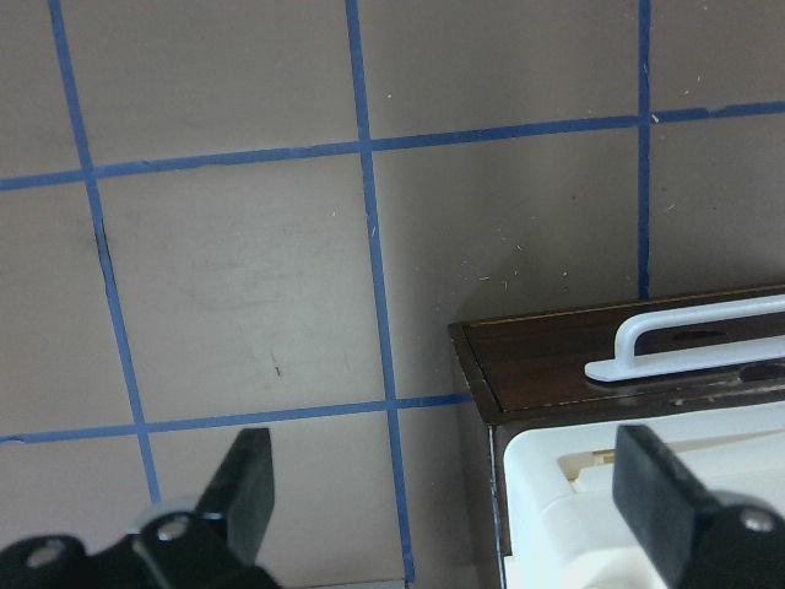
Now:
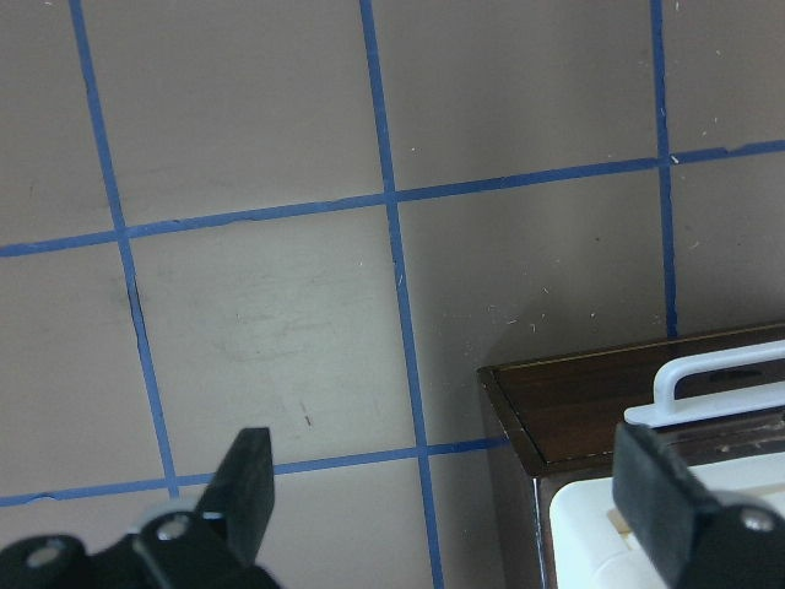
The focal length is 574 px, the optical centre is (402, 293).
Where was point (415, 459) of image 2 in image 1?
[384, 412]
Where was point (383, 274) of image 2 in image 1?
[356, 225]
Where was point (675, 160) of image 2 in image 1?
[655, 118]
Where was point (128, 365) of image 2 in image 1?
[95, 309]
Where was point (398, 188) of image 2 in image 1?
[372, 137]
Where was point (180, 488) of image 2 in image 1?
[150, 435]
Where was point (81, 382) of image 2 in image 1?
[48, 325]
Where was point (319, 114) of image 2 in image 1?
[294, 57]
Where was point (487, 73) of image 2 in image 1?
[468, 20]
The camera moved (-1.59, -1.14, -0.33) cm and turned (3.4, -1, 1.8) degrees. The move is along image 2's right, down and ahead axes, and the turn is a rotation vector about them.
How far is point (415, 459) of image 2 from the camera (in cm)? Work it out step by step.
In image 1: (384, 412)
Lens distortion: small
Without the rotation = (384, 412) rotated by (-3.4, 1, -1.8) degrees = (398, 448)
Shift in x = 398 − 415 = -17 px
Pixels from centre = 398 − 402 = -4 px
Depth = (focal length × move right − pixels from centre × move ahead) / shift = (574 × (-1.59) − (-4) × (-0.33)) / (-17) = (-912.66 − 1.32) / (-17) = -913.98 / (-17) = 53.8 cm
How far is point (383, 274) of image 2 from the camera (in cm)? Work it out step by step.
In image 1: (356, 225)
Lens distortion: small
Without the rotation = (356, 225) rotated by (-3.4, 1, -1.8) degrees = (365, 261)
Shift in x = 365 − 383 = -18 px
Pixels from centre = 365 − 402 = -37 px
Depth = (focal length × move right − pixels from centre × move ahead) / shift = (574 × (-1.59) − (-37) × (-0.33)) / (-18) = (-912.66 − 12.21) / (-18) = -924.87 / (-18) = 51.4 cm
